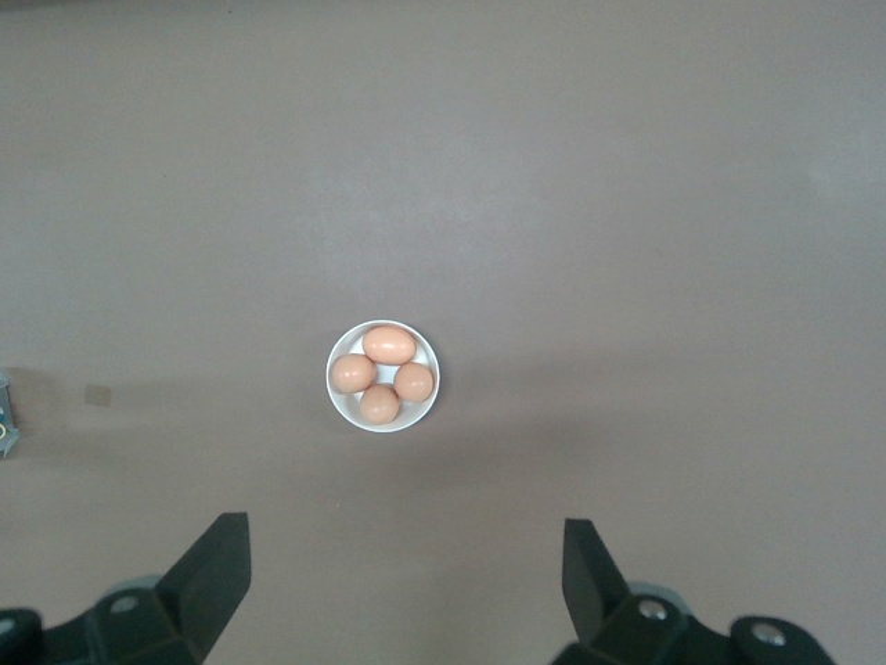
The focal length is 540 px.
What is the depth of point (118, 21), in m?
0.574
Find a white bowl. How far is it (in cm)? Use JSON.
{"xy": [413, 412], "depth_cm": 57.7}
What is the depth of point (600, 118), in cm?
58.0
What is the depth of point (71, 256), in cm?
60.0
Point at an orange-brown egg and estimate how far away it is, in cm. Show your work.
Position in the image: (380, 405)
Opposite edges: (366, 419), (393, 391)
Size in pixels = sqrt((393 - 366)^2 + (419 - 391)^2) = 39 px
True size: about 4.0 cm
Distance = focal length * true size / size in pixels = 540 * 4.0 / 39 = 55.4 cm
